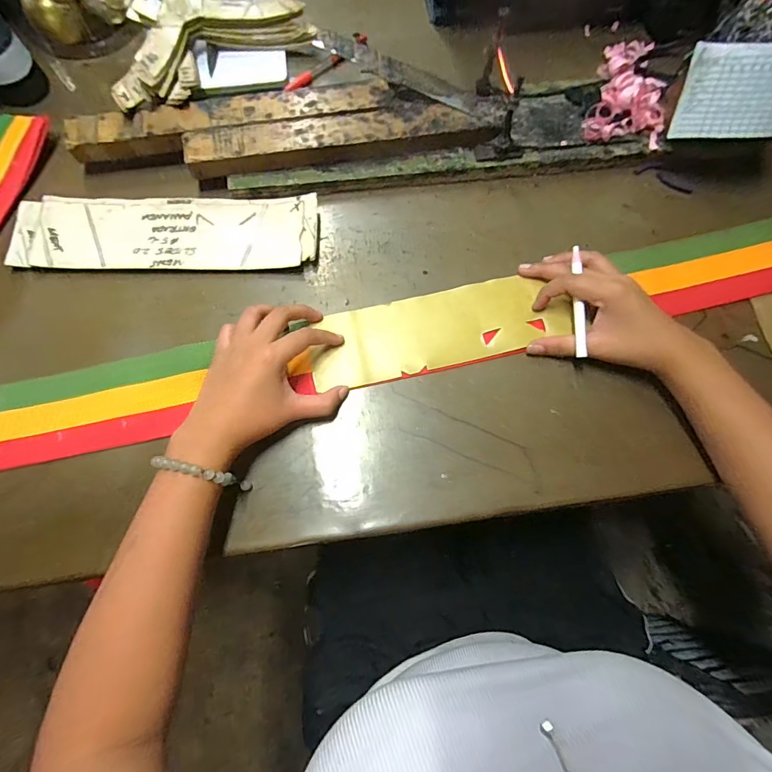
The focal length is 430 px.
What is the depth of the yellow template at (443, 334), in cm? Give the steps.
Endpoints: (313, 360), (568, 303)
True size ≈ 24.9 cm
Apparent size = sqrt((568 - 313)^2 + (360 - 303)^2) = 261 px
Depth = focal length * true size / apparent size = 430 * 24.9 / 261 = 41.0 cm
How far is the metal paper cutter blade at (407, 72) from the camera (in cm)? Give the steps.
Endpoints: (316, 38), (504, 114)
True size ≈ 20.9 cm
Apparent size = sqrt((504 - 316)^2 + (114 - 38)^2) = 203 px
Depth = focal length * true size / apparent size = 430 * 20.9 / 203 = 44.3 cm
